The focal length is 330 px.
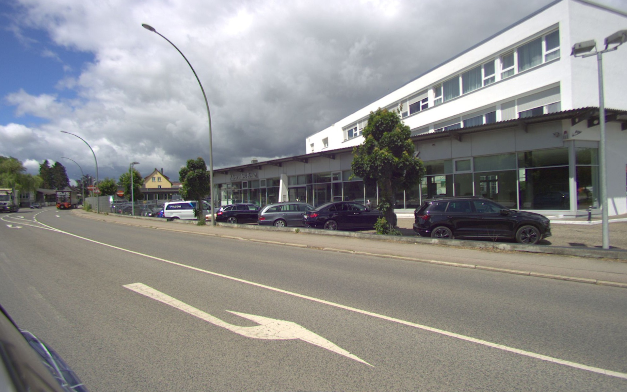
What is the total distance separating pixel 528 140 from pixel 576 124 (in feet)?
6.79

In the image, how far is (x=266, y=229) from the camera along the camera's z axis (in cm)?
1531

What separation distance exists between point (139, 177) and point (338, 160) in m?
24.0

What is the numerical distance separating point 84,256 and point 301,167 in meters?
22.9

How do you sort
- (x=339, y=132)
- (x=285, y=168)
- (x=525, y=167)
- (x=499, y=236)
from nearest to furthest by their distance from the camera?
1. (x=499, y=236)
2. (x=525, y=167)
3. (x=285, y=168)
4. (x=339, y=132)

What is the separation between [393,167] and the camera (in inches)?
474

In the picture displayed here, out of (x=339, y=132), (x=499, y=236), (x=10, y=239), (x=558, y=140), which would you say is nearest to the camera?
(x=499, y=236)

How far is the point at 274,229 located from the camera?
14892 mm

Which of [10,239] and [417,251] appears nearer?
[417,251]

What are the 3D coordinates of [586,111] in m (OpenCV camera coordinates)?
(12.81, -3.73, 15.03)

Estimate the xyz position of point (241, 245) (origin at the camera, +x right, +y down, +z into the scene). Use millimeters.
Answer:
(-2272, 1679, 11063)

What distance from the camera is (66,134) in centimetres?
3975

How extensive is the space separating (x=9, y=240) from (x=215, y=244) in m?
8.94

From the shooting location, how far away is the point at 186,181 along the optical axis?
24.1 meters

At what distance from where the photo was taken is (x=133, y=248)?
1069 cm

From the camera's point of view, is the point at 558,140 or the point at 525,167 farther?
the point at 525,167

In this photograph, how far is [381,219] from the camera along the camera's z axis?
51.1ft

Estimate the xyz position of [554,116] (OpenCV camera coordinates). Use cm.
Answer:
(1255, -389, 1658)

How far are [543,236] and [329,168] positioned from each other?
19.0 m

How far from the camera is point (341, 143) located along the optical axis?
40479mm

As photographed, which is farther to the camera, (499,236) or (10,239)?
(10,239)

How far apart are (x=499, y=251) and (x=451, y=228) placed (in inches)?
109

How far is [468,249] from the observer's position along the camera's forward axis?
8879 millimetres
